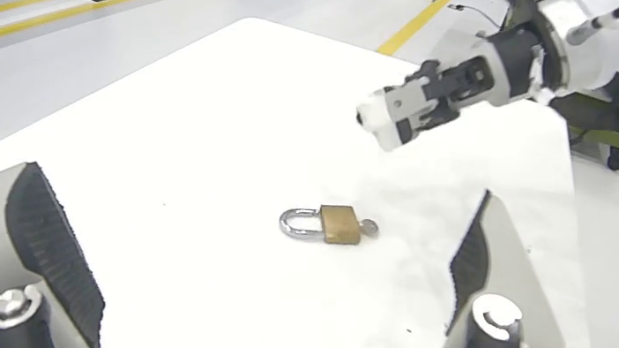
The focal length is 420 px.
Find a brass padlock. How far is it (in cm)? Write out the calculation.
Location: (340, 225)
Edge pixels: (279, 221), (377, 226)
Span in pixels = √((377 − 279)² + (226 − 221)²) = 98 px
Real span ≈ 9.6 cm
Distance = focal length × real span ÷ span in pixels = 420 × 9.6 ÷ 98 = 41.1 cm
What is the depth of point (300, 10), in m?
2.852
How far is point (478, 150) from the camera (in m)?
0.549
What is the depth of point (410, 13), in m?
3.081
